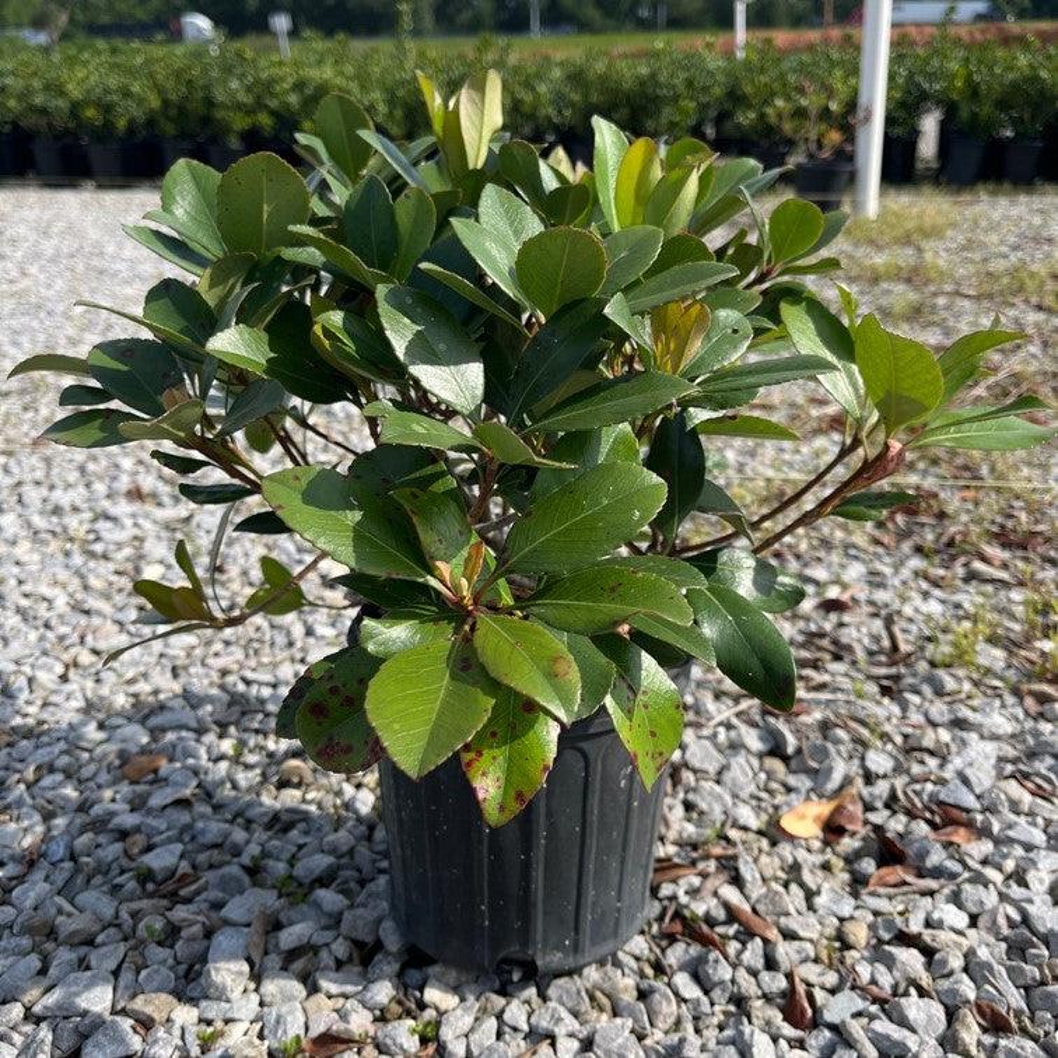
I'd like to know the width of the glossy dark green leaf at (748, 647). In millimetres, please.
That'd be about 38 millimeters.
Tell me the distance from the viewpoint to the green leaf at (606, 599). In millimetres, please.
Around 787 millimeters.
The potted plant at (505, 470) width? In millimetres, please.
About 473 millimeters.
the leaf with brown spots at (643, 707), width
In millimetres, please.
I'd put it at 38 millimeters.
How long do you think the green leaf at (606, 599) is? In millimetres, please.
Around 77 millimeters long.
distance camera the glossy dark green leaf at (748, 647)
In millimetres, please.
Looks like 916 millimeters.
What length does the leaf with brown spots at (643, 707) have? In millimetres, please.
About 76 millimeters.
